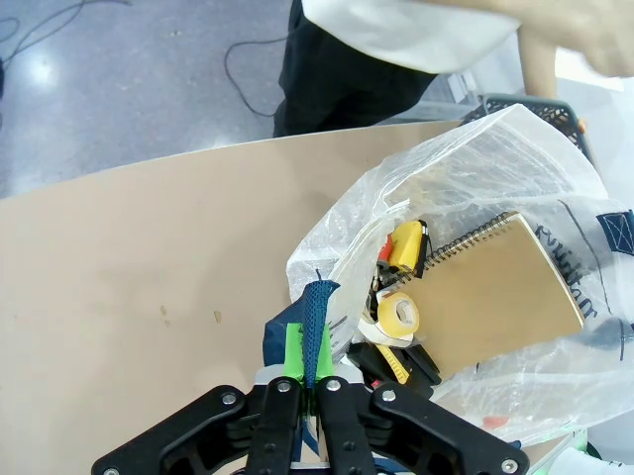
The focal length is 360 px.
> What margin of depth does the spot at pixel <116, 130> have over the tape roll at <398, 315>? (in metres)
0.835 m
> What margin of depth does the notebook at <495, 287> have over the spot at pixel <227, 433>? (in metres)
0.196 m
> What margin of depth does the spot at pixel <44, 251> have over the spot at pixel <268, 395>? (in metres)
0.220 m
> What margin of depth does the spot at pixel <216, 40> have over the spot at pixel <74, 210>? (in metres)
1.038 m
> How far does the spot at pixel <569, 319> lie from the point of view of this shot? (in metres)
0.256 m
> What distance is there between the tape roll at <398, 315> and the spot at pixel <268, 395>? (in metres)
0.282 m
